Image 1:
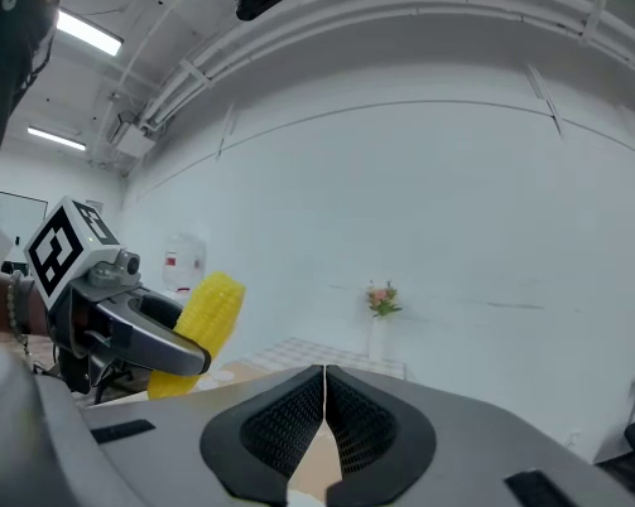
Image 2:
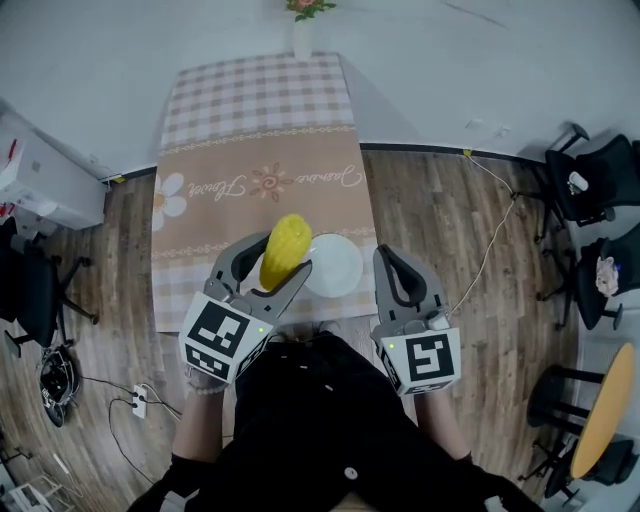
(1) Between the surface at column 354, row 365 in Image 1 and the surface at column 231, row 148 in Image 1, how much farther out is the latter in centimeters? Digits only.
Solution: 77.1
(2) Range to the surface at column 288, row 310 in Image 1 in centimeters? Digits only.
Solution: 104.9
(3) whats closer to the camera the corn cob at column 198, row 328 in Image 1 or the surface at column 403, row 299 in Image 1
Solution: corn cob at column 198, row 328 in Image 1
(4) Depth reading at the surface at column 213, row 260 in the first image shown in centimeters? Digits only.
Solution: 139.0
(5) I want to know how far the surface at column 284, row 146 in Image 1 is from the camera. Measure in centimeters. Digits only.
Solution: 122.6
